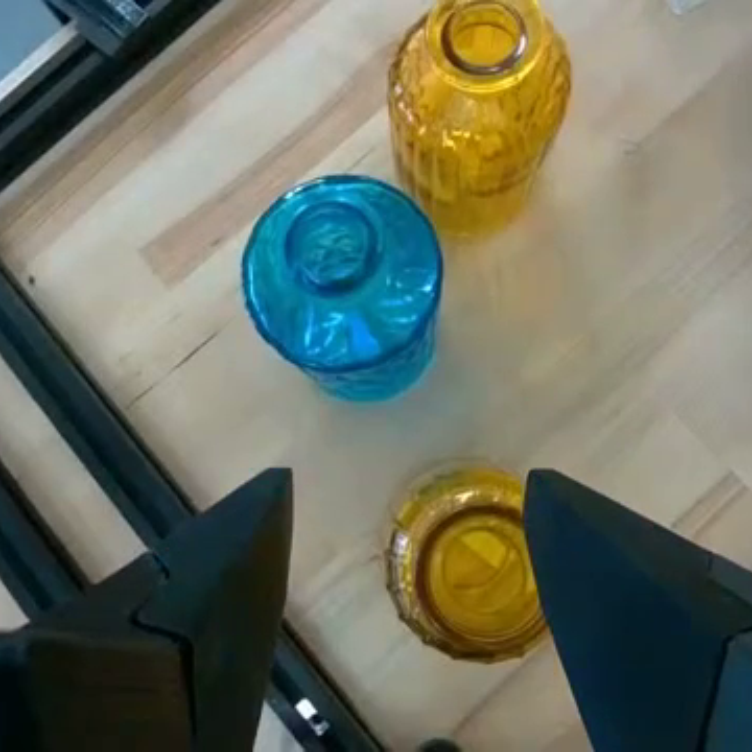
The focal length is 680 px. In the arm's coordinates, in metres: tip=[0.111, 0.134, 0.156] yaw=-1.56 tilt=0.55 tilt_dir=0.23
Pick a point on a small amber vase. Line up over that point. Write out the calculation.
Small amber vase: pixel (481, 69)
Where the gripper would land: (432, 503)
Offset right in the image ~ 0.017 m
Offset up in the image ~ 0.128 m
Image right, in the arm's axes = (cos(yaw), sin(yaw)) = (cos(-1.56), sin(-1.56)) = (0.011, -1.000)
Image up, in the arm's axes = (-sin(yaw), cos(yaw)) = (1.000, 0.011)
Move = offset right * image right + offset up * image up = 0.017 * (0.011, -1.000) + 0.128 * (1.000, 0.011) = (0.128, -0.016) m
Goal = tip + move = (0.111, 0.134) + (0.128, -0.016) = (0.239, 0.118) m
Length of the move = sqrt(0.128**2 + (-0.016)**2) = 0.129 m
Lined up before the move (within 0.02 m)? 0.129 >= 0.02, so no
